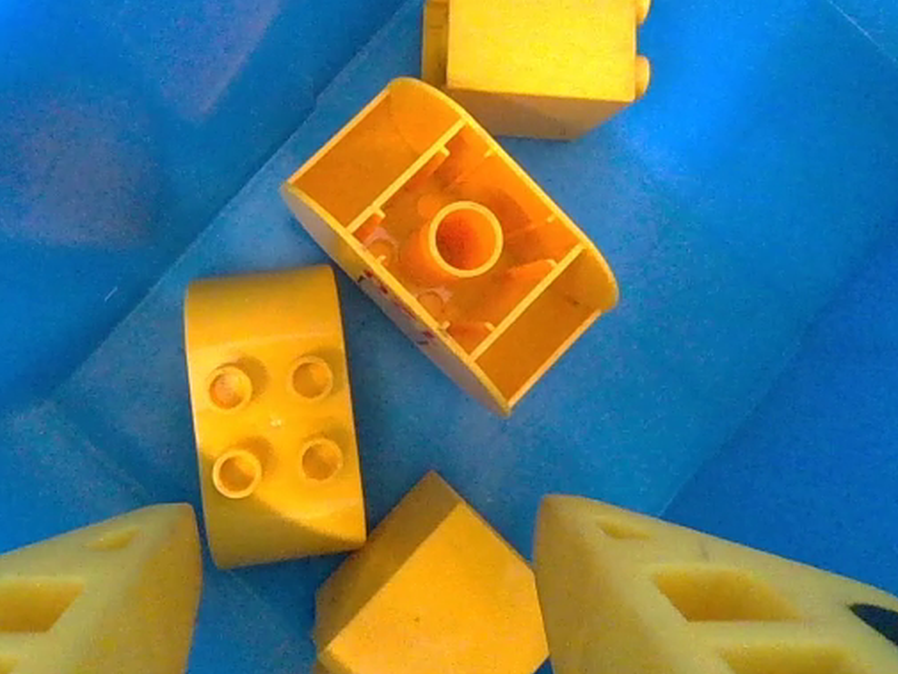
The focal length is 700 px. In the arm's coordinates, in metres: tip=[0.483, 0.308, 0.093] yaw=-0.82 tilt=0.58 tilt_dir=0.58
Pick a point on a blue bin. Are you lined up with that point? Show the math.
Blue bin: at (72, 56)
Spot straight below the gripper: (344, 479)
Offset right in the image: about -0.030 m
Offset up in the image: about 0.053 m
Image right, in the arm's axes = (cos(yaw), sin(yaw)) = (cos(-0.82), sin(-0.82)) = (0.682, -0.731)
Image up, in the arm's axes = (-sin(yaw), cos(yaw)) = (0.731, 0.682)
Move = offset right * image right + offset up * image up = -0.030 * (0.682, -0.731) + 0.053 * (0.731, 0.682) = (0.018, 0.058) m
New position = tip + move = (0.483, 0.308) + (0.018, 0.058) = (0.501, 0.366) m
Distance to move = sqrt(0.018^2 + 0.058^2) = 0.061 m
Lined up (within 0.02 m)? 0.061 >= 0.02, so no
